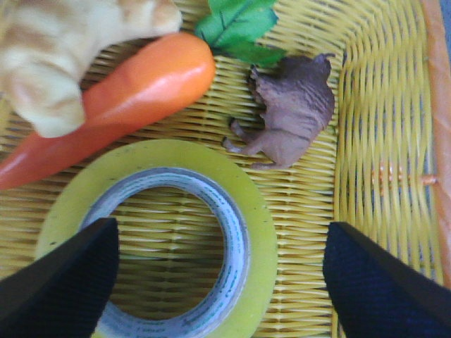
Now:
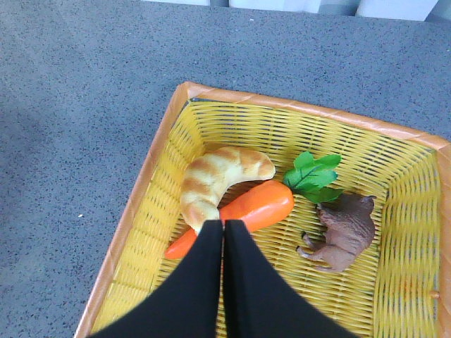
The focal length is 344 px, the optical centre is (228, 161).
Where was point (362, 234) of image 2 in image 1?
[319, 109]
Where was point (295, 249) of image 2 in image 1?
[220, 143]
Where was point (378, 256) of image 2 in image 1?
[336, 142]
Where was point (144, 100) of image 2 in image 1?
out of view
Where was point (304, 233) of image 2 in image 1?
[232, 119]
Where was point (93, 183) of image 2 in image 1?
out of view
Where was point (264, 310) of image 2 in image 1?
on the gripper
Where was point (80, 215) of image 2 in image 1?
out of view
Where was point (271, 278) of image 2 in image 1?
on the gripper
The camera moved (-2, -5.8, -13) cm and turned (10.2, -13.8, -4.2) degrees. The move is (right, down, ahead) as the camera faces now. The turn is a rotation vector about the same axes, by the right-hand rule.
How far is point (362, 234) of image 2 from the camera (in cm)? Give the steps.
Match in image 1: (319, 109)
Lens distortion: small
Corrected for the turn = (319, 109) rotated by (-10.2, 13.8, 4.2) degrees = (416, 179)
Disparity in y = 179 - 234 = -55 px
Pixels from centre = 179 - 161 = 18 px
Depth = (focal length * move down - pixels from centre * move ahead) / disparity = (344 * (-5.8) - 18 * (-13)) / (-55) = (-1995.2 - (-234)) / (-55) = -1761.2 / (-55) = 32.0 cm
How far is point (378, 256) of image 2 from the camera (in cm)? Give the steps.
Match in image 1: (336, 142)
Lens distortion: small
Corrected for the turn = (336, 142) rotated by (-10.2, 13.8, 4.2) degrees = (437, 217)
Disparity in x = 437 - 378 = 59 px
Pixels from centre = 437 - 228 = 209 px
Depth = (focal length * move right - pixels from centre * move ahead) / disparity = (344 * (-2) - 209 * (-13)) / 59 = (-688 - (-2717)) / 59 = 2029 / 59 = 34.4 cm
